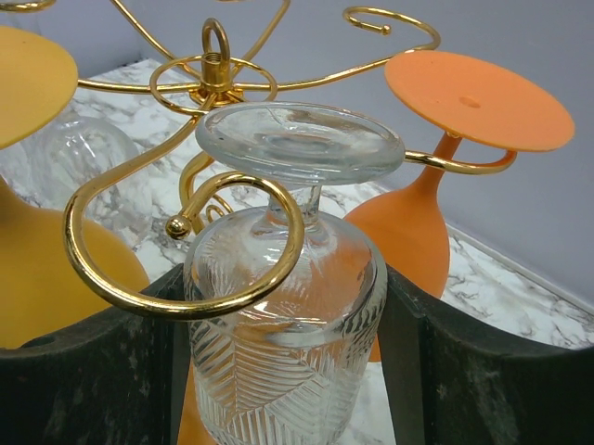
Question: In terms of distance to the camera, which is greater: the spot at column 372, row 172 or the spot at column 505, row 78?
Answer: The spot at column 505, row 78

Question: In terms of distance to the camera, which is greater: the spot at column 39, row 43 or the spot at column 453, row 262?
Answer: The spot at column 453, row 262

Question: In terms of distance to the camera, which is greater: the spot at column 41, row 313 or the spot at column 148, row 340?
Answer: The spot at column 41, row 313

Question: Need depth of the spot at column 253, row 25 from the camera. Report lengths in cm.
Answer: Around 62.1 centimetres

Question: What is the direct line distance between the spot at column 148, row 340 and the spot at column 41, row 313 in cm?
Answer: Around 7.6 centimetres

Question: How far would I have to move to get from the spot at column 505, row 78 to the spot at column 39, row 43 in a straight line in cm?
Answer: Around 18.0 centimetres

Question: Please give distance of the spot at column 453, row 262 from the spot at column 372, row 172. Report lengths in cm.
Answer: Around 49.7 centimetres

